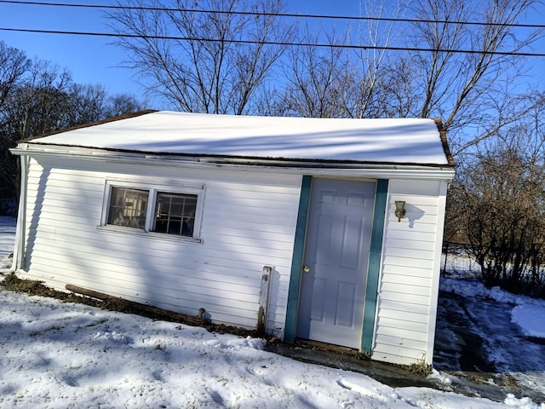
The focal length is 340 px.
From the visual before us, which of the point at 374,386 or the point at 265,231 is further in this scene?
the point at 265,231

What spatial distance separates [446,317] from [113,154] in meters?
7.46

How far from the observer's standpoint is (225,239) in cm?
551

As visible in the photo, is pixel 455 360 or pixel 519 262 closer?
pixel 455 360

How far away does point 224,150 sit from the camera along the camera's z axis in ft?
19.3

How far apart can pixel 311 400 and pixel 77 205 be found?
210 inches

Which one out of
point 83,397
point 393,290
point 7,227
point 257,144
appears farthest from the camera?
point 7,227

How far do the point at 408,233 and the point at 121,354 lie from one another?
13.0 feet

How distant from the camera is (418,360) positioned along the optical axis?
461 cm

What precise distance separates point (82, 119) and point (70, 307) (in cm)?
3115

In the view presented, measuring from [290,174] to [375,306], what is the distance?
226cm

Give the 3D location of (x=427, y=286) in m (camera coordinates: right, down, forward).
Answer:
(2.09, 1.11, 4.66)

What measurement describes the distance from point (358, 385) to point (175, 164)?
4156 millimetres

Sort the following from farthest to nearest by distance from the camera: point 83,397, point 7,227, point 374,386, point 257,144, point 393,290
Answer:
point 7,227 > point 257,144 > point 393,290 > point 374,386 > point 83,397

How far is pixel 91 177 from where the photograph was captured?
20.9 feet

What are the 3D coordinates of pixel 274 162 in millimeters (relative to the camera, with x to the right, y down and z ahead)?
(32, -638, 5219)

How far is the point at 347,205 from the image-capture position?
17.0 ft

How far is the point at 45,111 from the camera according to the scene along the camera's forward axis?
27.6 metres

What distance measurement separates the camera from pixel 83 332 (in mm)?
4578

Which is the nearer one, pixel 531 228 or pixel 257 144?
pixel 257 144

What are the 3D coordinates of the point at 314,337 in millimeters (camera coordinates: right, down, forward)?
(632, 1997, 5168)

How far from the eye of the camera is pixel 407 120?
7.94 metres

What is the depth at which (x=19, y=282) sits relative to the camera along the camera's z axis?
21.3 feet
